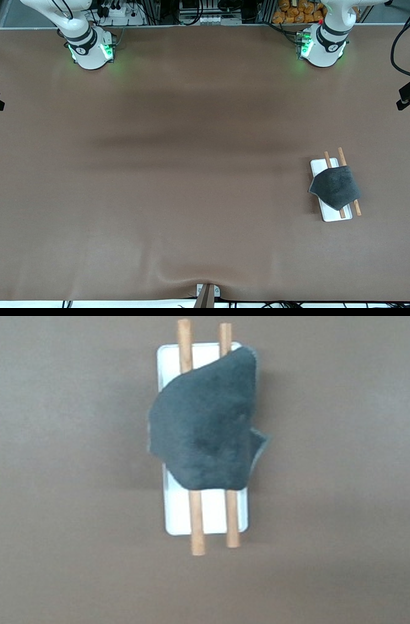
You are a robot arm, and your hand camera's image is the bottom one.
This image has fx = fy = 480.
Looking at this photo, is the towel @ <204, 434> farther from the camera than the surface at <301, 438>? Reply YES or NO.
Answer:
NO
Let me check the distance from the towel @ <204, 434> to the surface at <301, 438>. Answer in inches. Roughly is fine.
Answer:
7 in
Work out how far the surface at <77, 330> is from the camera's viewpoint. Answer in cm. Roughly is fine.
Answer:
61 cm
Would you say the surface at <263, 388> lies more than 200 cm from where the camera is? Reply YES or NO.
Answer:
NO
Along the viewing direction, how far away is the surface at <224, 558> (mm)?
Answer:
628 mm
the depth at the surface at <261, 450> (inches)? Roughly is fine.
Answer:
24 in
